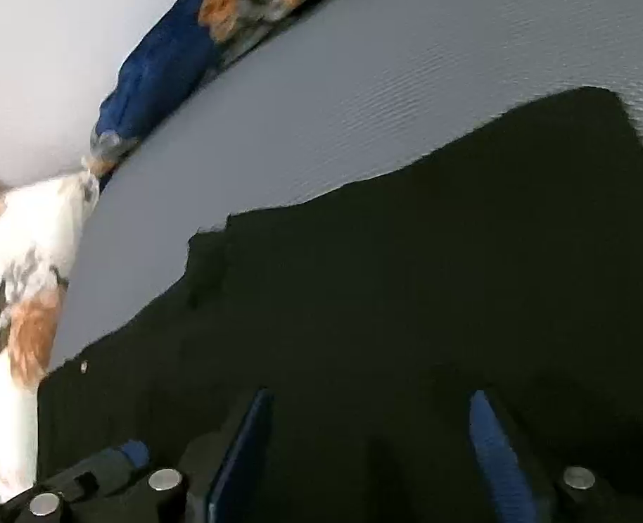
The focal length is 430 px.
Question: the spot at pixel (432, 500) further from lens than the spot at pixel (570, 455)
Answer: yes

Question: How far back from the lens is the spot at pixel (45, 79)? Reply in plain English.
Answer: About 64.1 centimetres.

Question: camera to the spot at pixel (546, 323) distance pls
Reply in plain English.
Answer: Roughly 14.7 centimetres.

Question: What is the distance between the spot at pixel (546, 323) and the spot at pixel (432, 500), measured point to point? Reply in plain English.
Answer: 8.1 centimetres or so.

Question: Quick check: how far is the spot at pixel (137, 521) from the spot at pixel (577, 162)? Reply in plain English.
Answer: Estimated: 19.9 centimetres.

